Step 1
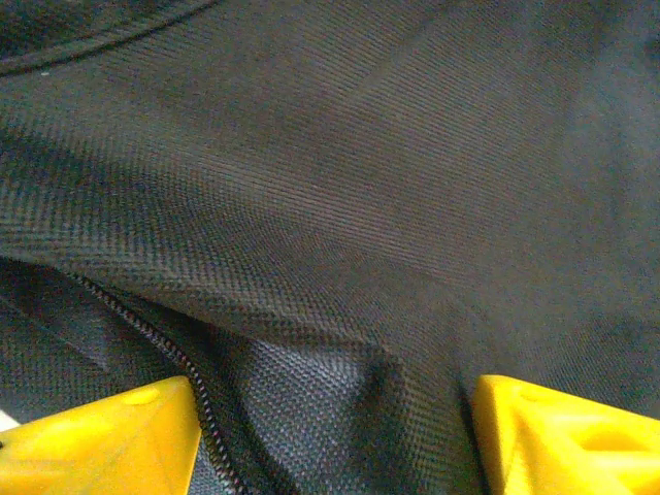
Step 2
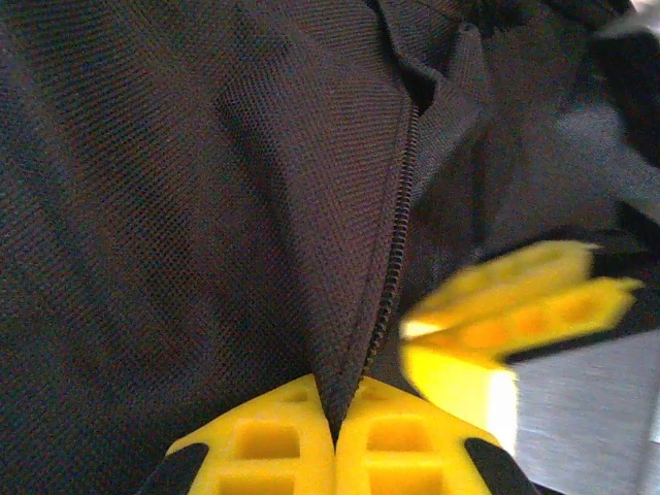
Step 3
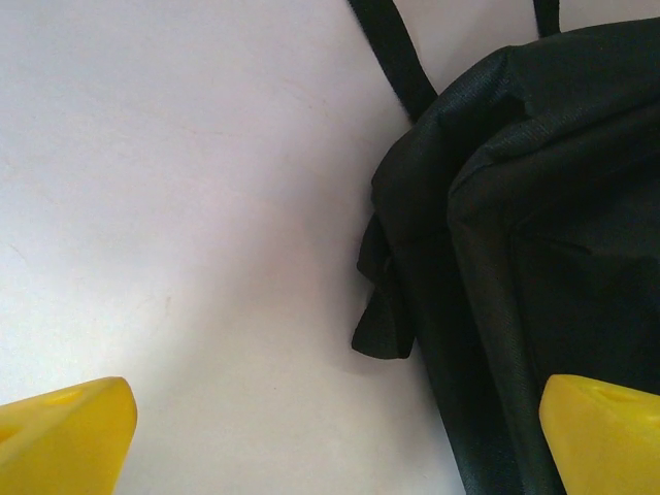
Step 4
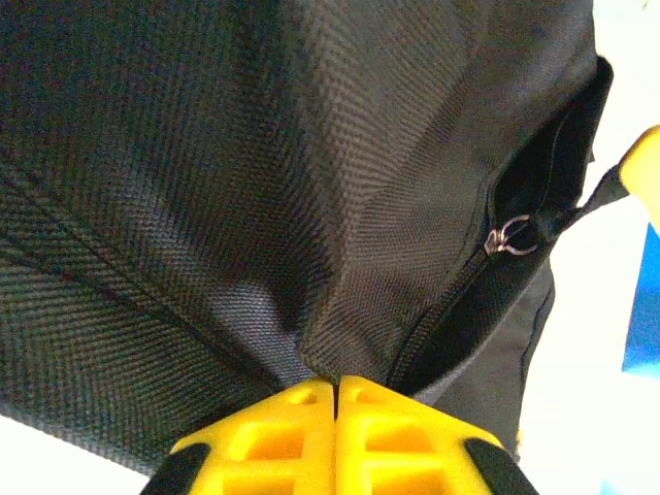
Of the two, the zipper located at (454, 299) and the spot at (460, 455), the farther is the zipper located at (454, 299).
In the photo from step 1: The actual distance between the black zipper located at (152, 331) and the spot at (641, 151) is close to 26.4 cm.
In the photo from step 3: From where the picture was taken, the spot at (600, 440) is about 7.4 cm away.
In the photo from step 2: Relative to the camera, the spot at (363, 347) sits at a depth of 7.2 cm.
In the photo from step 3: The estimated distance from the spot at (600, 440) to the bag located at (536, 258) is 10.0 cm.
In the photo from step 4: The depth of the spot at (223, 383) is 8.7 cm.
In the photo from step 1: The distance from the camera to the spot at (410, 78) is 15.3 cm.
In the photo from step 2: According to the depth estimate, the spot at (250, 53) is 9.2 cm from the camera.
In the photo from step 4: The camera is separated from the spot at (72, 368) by 6.6 cm.
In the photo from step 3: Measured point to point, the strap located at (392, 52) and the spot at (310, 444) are 19.4 cm apart.
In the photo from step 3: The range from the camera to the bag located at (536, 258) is 16.3 cm.
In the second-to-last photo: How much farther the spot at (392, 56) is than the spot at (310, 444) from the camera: 2.9 cm.
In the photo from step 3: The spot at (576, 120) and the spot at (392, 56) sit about 10.0 cm from each other.
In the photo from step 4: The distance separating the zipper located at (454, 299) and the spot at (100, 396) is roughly 11.6 cm.
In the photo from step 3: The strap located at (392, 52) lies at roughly 20.7 cm from the camera.
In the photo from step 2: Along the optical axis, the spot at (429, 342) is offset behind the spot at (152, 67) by 4.2 cm.
